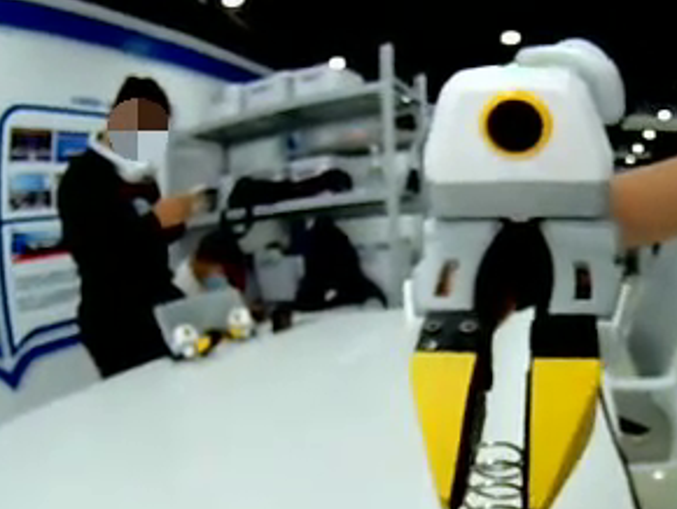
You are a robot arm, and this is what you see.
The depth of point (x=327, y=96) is 2.5 m.
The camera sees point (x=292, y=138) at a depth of 3.7 m.
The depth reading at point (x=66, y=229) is 1.4 m.
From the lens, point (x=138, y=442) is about 0.7 m away.
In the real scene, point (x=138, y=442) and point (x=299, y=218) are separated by 2.3 m, point to point.
